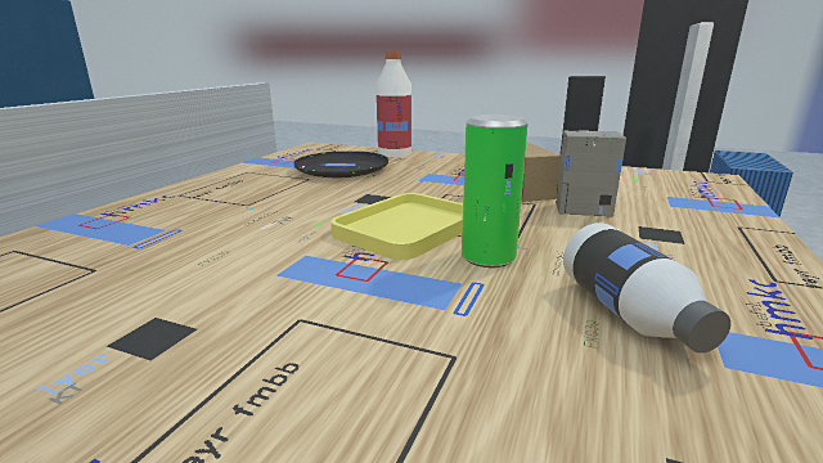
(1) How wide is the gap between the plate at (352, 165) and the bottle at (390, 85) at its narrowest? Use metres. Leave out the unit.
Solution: 0.046
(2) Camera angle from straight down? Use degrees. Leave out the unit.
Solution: 69
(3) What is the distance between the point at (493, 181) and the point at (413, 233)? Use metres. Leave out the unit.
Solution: 0.130
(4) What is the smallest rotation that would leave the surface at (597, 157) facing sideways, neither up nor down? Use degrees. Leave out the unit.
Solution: 0
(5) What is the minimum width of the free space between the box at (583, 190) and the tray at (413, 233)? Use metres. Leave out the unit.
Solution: 0.107
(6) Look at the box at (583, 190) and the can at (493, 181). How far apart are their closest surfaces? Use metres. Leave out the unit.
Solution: 0.139
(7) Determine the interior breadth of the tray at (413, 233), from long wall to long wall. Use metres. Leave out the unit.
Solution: 0.105
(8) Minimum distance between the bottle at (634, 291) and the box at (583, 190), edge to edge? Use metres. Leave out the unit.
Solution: 0.169
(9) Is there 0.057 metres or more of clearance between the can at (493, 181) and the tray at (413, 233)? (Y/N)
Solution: N
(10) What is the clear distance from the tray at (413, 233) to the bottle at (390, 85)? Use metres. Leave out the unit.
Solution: 0.295
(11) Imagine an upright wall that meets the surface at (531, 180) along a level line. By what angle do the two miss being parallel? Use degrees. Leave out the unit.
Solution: 1
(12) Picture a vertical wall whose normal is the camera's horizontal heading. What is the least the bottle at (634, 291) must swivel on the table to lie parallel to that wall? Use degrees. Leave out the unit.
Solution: 76
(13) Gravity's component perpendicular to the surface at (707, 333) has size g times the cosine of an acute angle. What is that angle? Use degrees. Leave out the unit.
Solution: 90
